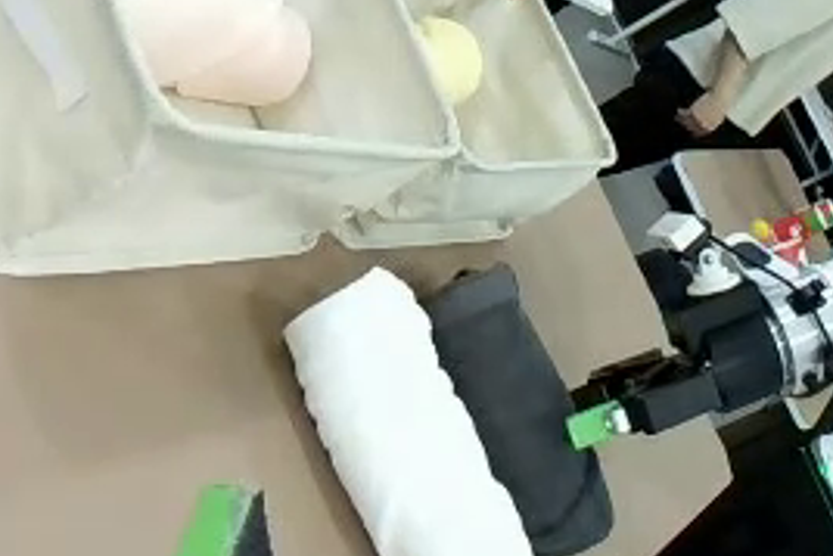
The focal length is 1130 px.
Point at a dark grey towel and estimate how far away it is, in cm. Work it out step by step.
Pixel: (495, 364)
Edges: (461, 281), (581, 547)
Size in the image = √((581 - 461)² + (547 - 281)²) = 292 px
Real size ≈ 20.0 cm
Depth = focal length × real size / size in the image = 1130 × 20.0 / 292 = 77.4 cm
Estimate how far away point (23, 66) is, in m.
0.481
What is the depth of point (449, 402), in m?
0.650
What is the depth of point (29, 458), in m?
0.458
